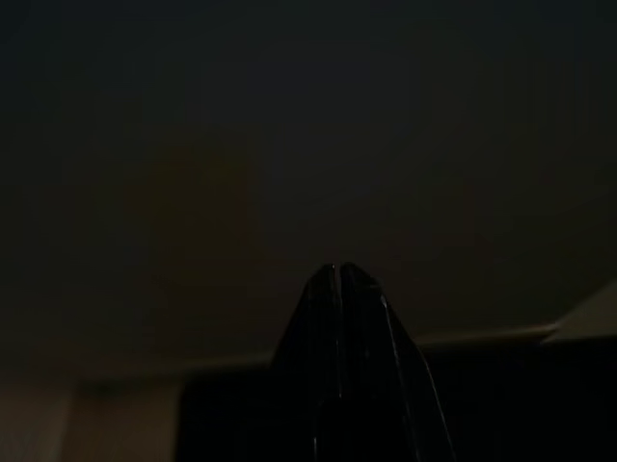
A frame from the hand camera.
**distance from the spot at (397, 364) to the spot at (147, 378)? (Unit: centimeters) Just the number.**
80.1

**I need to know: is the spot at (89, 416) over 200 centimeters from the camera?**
no

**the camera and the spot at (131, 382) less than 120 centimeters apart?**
yes

